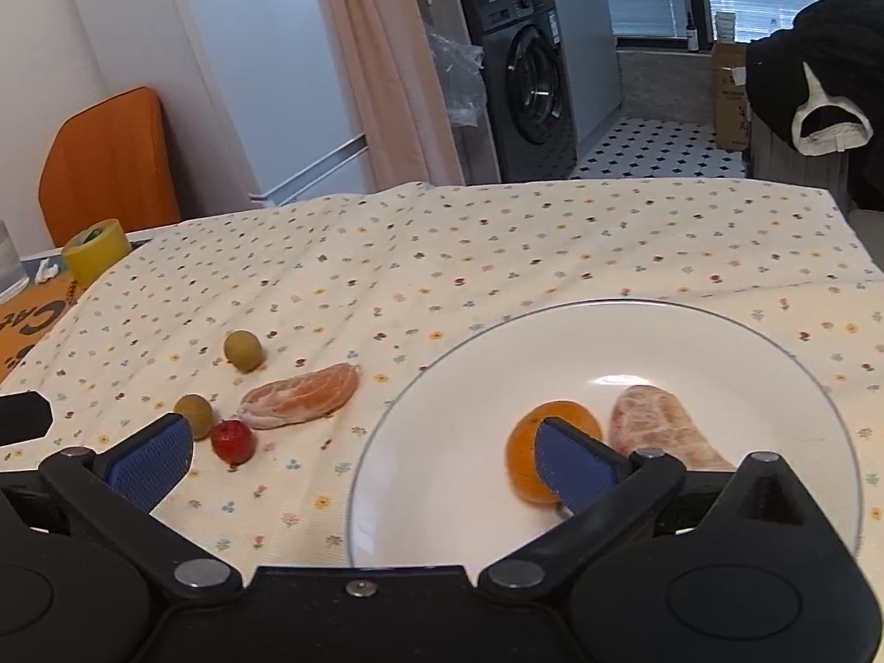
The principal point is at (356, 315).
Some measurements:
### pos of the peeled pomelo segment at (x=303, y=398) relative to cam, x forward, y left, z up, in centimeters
(28.7, 3.2, -5.8)

